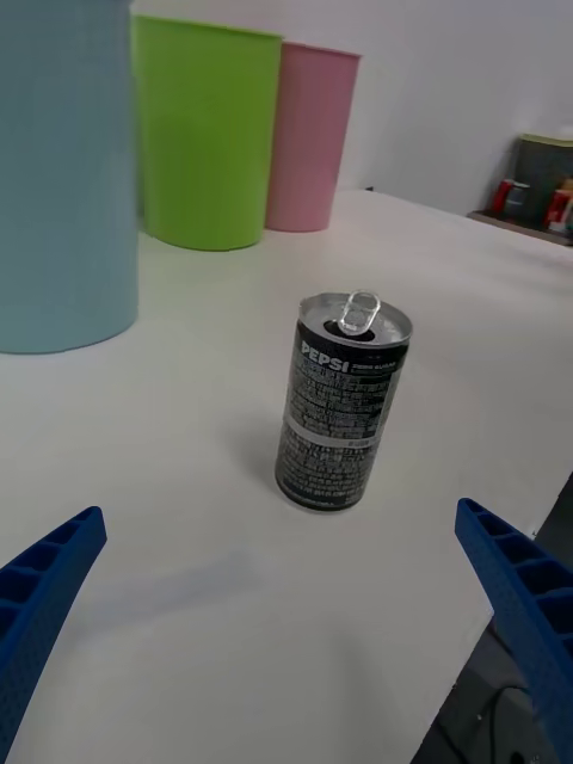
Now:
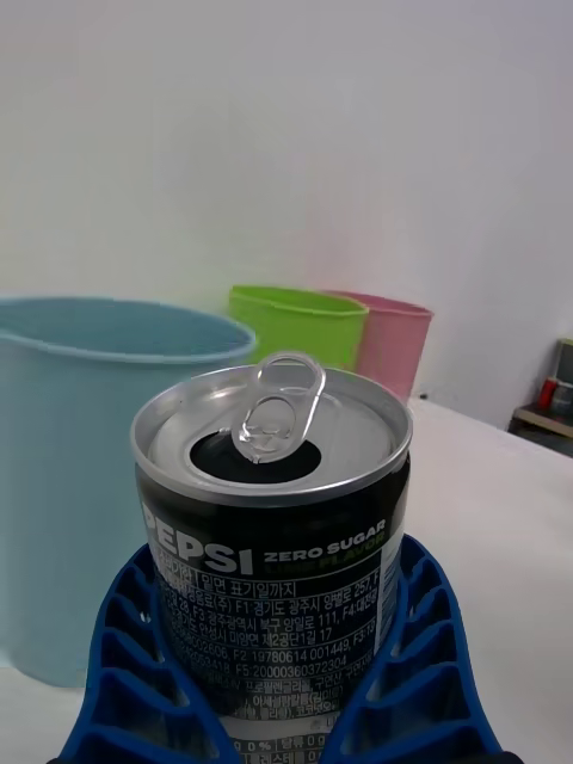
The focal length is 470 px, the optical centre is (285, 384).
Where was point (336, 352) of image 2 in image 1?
[252, 82]
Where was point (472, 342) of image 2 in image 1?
[421, 127]
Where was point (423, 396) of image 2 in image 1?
[369, 189]
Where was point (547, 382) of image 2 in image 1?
[502, 183]
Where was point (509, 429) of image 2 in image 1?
hidden
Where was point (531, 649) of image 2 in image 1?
[427, 331]
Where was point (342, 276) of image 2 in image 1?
[268, 26]
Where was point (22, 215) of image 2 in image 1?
out of view
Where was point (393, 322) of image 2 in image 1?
[317, 61]
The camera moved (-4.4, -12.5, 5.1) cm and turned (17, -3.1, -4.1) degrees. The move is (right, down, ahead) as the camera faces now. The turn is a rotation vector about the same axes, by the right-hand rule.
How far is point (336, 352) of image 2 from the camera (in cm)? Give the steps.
Match in image 1: (252, 82)
Lens distortion: small
With the camera's turn undone = (252, 82) rotated by (-17, 3.1, 4.1) degrees = (294, 251)
Shift in y = 251 - 352 = -101 px
Pixels from centre = 251 - 384 = -133 px
Depth = (focal length * move down - pixels from centre * move ahead) / shift = (470 * (-12.5) - (-133) * 5.1) / (-101) = (-5875 - (-678.3)) / (-101) = -5196.7 / (-101) = 51.5 cm
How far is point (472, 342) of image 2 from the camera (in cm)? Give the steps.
Match in image 1: (421, 127)
Lens distortion: small
With the camera's turn undone = (421, 127) rotated by (-17, 3.1, 4.1) degrees = (445, 294)
Shift in y = 294 - 342 = -48 px
Pixels from centre = 294 - 384 = -90 px
Depth = (focal length * move down - pixels from centre * move ahead) / shift = (470 * (-12.5) - (-90) * 5.1) / (-48) = (-5875 - (-459)) / (-48) = -5416 / (-48) = 112.8 cm
